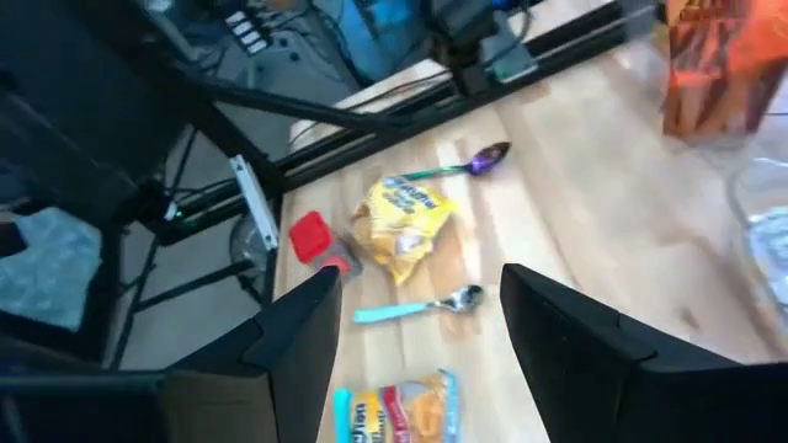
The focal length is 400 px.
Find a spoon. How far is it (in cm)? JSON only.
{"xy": [463, 300], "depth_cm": 41.6}
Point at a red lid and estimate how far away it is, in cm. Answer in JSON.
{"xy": [310, 233], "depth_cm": 47.6}
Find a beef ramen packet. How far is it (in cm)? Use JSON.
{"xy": [406, 412], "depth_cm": 35.0}
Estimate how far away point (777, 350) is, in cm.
29.4
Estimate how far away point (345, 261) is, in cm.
48.8
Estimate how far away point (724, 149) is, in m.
0.393
